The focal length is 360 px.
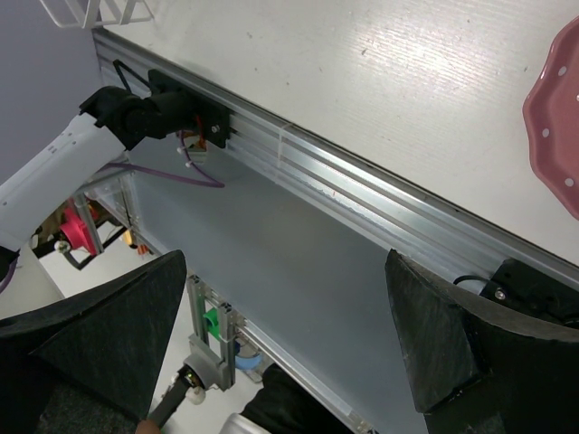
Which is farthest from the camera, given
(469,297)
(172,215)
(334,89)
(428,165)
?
(172,215)

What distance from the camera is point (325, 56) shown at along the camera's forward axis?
387 millimetres

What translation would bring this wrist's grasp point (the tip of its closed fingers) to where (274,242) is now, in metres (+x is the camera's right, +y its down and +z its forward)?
(-0.032, 0.029, 0.461)

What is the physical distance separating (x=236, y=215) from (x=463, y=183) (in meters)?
0.408

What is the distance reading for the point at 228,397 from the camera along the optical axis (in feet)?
7.176

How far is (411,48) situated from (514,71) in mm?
90

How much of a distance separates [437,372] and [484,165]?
0.939ft

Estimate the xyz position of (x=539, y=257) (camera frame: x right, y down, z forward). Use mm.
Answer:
(230, 40, 333)

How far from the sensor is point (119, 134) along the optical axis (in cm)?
49.1

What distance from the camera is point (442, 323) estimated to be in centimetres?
9.0

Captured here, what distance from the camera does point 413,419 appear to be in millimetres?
576

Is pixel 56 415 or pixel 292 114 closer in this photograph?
pixel 56 415

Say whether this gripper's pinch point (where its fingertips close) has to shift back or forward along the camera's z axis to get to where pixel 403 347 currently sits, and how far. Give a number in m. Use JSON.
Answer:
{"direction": "back", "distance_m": 0.026}

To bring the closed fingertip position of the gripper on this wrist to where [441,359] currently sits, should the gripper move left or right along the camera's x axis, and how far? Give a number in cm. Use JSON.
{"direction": "right", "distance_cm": 4.3}

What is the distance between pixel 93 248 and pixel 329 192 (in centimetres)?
130.4

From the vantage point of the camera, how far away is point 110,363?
9.1cm

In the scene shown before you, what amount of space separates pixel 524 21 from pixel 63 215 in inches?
63.24

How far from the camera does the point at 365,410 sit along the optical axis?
667 mm

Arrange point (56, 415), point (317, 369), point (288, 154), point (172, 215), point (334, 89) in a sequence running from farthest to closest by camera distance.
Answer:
1. point (172, 215)
2. point (317, 369)
3. point (288, 154)
4. point (334, 89)
5. point (56, 415)

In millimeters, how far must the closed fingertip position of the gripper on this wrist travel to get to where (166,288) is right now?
48

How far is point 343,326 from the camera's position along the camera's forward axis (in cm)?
58.9

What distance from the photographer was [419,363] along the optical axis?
10.7 cm

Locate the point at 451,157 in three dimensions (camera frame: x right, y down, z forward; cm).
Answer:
(15.1, -5.6, 34.6)

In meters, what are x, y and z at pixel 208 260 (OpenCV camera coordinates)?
(-0.204, 0.106, 0.825)

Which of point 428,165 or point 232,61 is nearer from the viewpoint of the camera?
point 428,165

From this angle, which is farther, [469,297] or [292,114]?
[292,114]

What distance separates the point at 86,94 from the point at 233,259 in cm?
46.8
